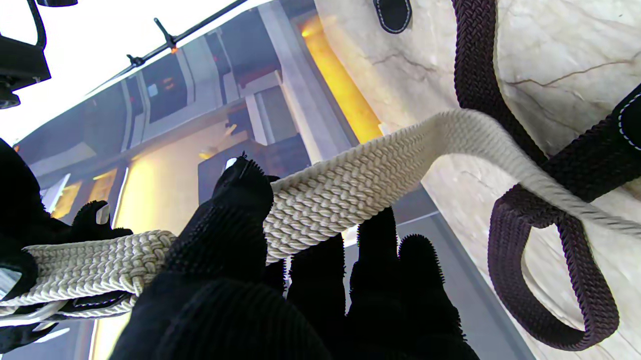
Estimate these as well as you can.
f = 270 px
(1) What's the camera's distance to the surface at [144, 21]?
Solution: It's roughly 828 millimeters from the lens.
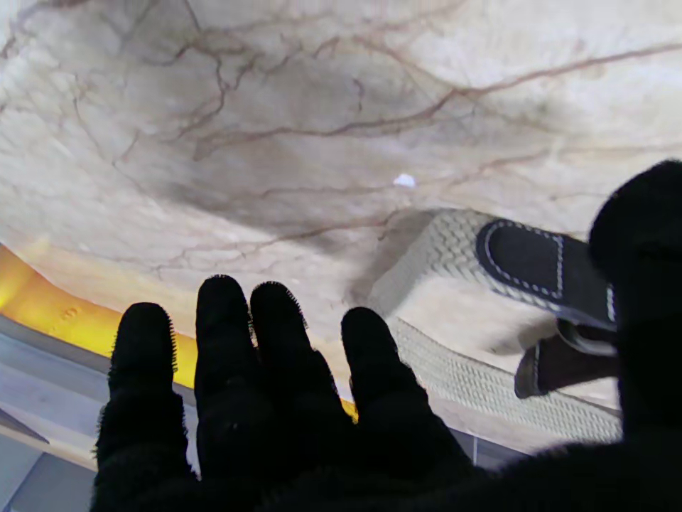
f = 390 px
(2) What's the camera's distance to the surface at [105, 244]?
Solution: It's roughly 303 millimeters from the lens.
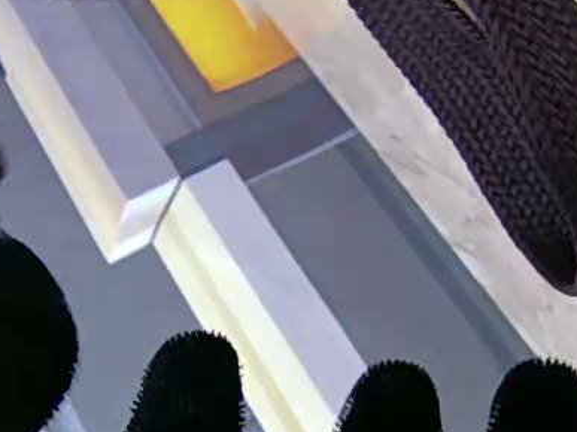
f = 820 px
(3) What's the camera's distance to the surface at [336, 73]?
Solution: It's roughly 524 millimeters from the lens.
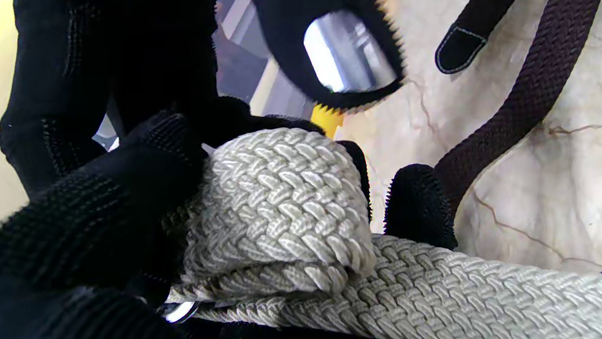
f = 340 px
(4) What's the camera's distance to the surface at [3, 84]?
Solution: It's roughly 405 millimeters from the lens.
